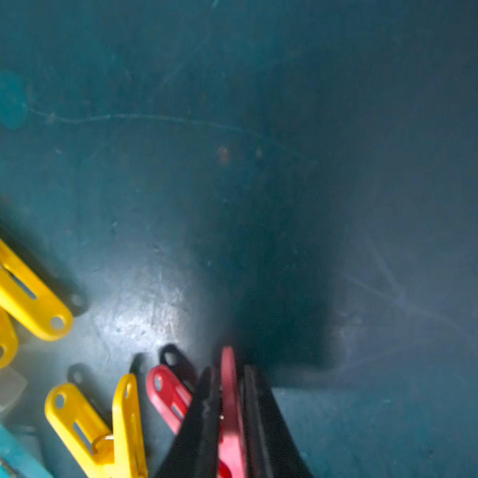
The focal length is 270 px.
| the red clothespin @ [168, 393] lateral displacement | 2.4 centimetres left |
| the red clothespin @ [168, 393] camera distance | 9.7 centimetres |
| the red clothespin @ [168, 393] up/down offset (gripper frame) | 0.4 centimetres down |
